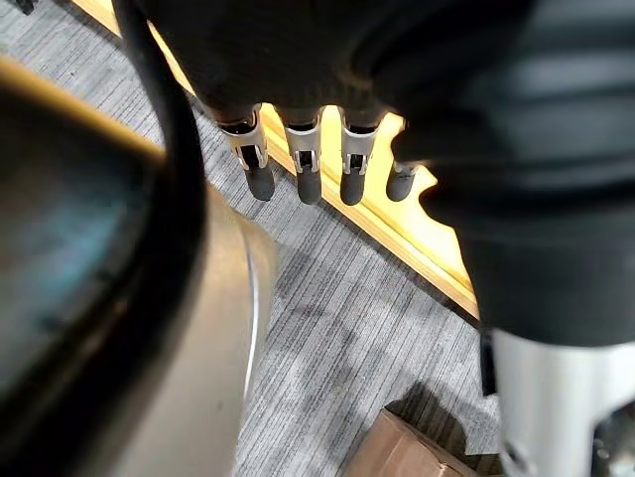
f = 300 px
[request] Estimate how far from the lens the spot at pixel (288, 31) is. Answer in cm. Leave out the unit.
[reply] 6.3
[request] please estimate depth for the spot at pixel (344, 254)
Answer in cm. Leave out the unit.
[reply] 60.8
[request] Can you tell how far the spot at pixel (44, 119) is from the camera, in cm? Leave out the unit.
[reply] 6.2
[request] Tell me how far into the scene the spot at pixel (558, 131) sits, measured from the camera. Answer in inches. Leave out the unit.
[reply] 1.8
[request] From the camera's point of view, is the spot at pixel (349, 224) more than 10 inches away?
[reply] Yes
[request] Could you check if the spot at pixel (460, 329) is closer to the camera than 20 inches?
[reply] No
